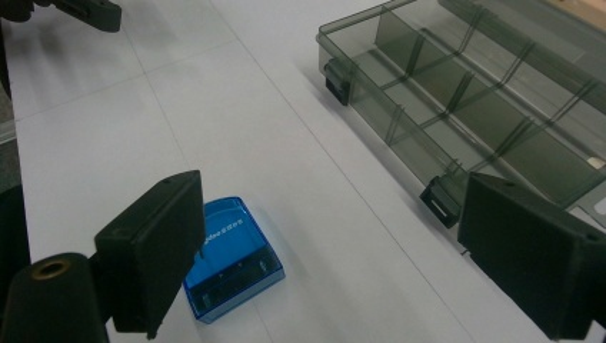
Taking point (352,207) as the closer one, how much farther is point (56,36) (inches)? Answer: 3.8
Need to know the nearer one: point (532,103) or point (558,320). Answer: point (558,320)
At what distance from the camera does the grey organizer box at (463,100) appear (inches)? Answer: 8.8
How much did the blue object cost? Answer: The photo can't show what the blue object cost.
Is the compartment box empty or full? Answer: The compartment box looks empty.
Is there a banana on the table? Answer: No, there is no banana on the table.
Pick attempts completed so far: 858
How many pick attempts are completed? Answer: 858 pick attempts
